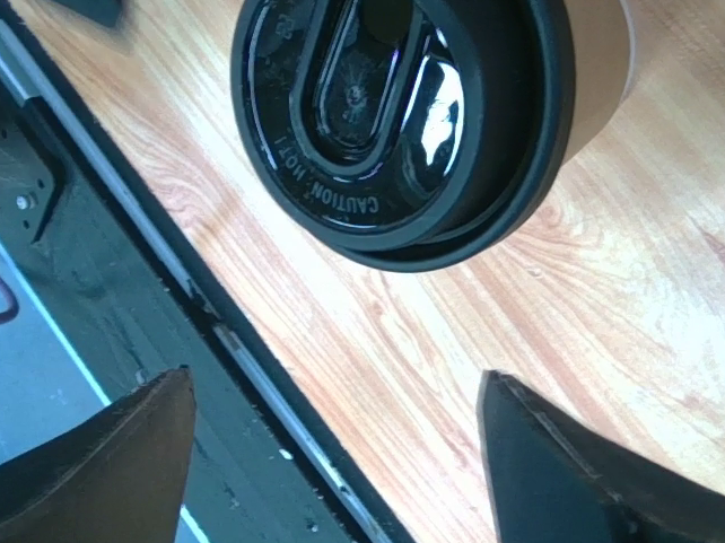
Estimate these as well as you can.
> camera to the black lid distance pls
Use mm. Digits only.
153
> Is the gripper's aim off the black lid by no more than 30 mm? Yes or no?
No
